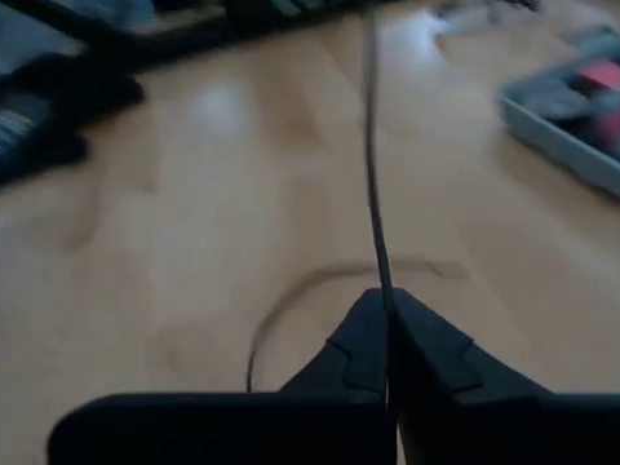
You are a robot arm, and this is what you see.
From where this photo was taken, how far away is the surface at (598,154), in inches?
8.3 in
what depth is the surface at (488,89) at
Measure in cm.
32.6 cm
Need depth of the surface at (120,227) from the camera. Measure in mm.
298 mm
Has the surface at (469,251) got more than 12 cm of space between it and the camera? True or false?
true
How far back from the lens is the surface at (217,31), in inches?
19.5 in
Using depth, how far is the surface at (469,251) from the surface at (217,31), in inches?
16.3 in
